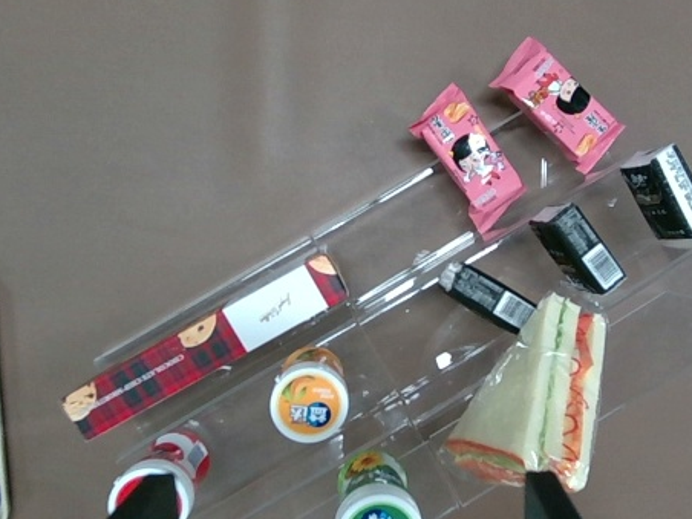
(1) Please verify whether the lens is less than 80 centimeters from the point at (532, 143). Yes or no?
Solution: yes
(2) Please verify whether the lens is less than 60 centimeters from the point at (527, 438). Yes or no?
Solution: yes
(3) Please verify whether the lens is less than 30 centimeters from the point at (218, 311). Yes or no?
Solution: no
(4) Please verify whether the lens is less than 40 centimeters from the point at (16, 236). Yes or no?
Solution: no
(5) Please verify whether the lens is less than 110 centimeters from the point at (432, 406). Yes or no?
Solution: yes
